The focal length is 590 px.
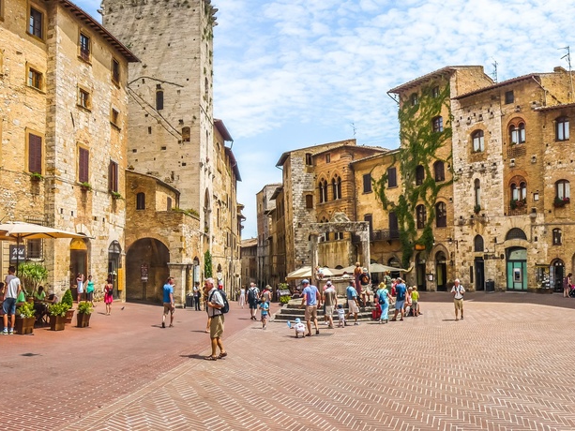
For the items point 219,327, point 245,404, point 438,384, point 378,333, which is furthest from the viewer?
point 378,333

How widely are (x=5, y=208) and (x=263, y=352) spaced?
14.1 meters

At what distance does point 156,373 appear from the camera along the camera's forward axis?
10.9m

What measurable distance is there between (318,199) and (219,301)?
41.1 m

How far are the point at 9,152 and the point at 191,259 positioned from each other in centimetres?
1430

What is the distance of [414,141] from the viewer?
4554cm

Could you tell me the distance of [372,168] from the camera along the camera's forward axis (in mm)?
48529

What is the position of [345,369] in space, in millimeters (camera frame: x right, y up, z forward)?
(1174, -3114, 11817)

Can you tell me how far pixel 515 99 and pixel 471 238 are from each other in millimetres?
9738

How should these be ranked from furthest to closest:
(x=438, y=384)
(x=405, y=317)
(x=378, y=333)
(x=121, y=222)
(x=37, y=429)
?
(x=121, y=222) → (x=405, y=317) → (x=378, y=333) → (x=438, y=384) → (x=37, y=429)

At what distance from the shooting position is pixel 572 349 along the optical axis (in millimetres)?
14536

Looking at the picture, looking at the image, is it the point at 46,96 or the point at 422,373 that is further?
the point at 46,96

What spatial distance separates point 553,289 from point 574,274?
1.72 meters

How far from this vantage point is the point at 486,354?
13.8 m

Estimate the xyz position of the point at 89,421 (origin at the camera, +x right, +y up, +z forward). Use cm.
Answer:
(-258, -268, 761)

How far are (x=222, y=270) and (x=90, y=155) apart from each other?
22.8 metres

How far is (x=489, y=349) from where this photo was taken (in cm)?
1459

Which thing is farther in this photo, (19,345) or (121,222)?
(121,222)

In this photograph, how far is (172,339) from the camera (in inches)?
652

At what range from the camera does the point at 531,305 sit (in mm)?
28923

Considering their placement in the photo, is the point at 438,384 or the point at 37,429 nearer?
the point at 37,429

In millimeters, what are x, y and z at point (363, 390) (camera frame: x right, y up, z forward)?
(1277, -2939, 9841)

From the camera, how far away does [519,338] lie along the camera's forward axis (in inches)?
659
